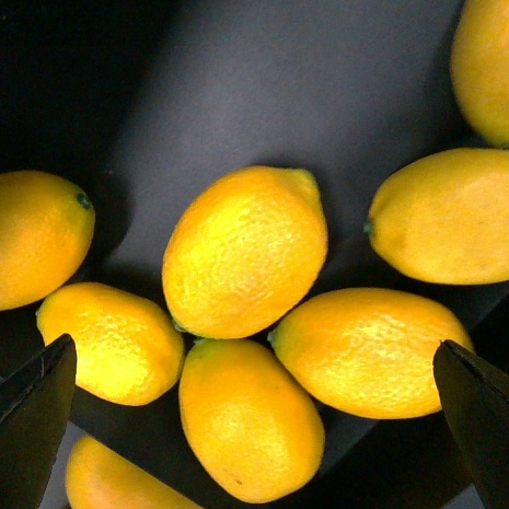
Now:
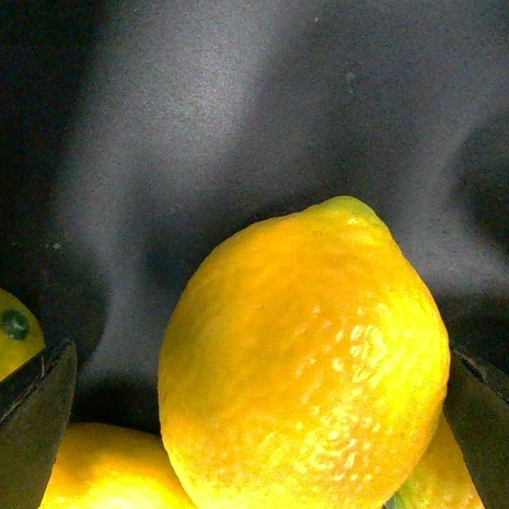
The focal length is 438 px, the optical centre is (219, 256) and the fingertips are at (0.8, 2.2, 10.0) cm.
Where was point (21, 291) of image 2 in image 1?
[86, 190]
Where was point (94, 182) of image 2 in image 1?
[140, 138]
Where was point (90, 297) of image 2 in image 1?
[124, 205]
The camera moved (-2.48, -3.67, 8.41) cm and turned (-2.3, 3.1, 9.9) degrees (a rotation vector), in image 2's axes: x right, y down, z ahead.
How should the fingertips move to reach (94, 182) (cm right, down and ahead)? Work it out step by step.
Match in image 1: (140, 138)
Lens distortion: small
With the camera's turn undone = (140, 138) rotated by (2.3, -3.1, -9.9) degrees = (93, 135)
Disparity in y = 135 - 182 = -47 px
Pixels from centre = 135 - 256 = -121 px
Depth = (focal length * move down - pixels from centre * move ahead) / disparity = (438 * (-3.67) - (-121) * 8.41) / (-47) = (-1607.46 - (-1017.61)) / (-47) = -589.85 / (-47) = 12.6 cm
Right of the camera = (x - centre x) * depth / focal length = (94 - 219) * 12.6 / 438 = -3.6 cm
Down from the camera = (y - centre y) * depth / focal length = (182 - 256) * 12.6 / 438 = -2.1 cm
From the fingertips = (right, down, depth) - fingertips = (-3.6, -2.1, 12.6) - (0.8, 2.2, 10.0) = (-4.4, -4.3, 2.6) cm
Between the fingers? no
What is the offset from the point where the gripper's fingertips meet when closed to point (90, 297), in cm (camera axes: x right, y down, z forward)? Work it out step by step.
Match in image 1: (124, 205)
Lens distortion: small
With the camera's turn undone = (124, 205) rotated by (2.3, -3.1, -9.9) degrees = (89, 206)
Disparity in y = 206 - 297 = -91 px
Pixels from centre = 206 - 256 = -50 px
Depth = (focal length * move down - pixels from centre * move ahead) / disparity = (438 * (-3.67) - (-50) * 8.41) / (-91) = (-1607.46 - (-420.5)) / (-91) = -1186.96 / (-91) = 13.0 cm
Right of the camera = (x - centre x) * depth / focal length = (90 - 219) * 13.0 / 438 = -3.8 cm
Down from the camera = (y - centre y) * depth / focal length = (297 - 256) * 13.0 / 438 = 1.2 cm
From the fingertips = (right, down, depth) - fingertips = (-3.8, 1.2, 13.0) - (0.8, 2.2, 10.0) = (-4.6, -1.0, 3.0) cm
Between the fingers? no
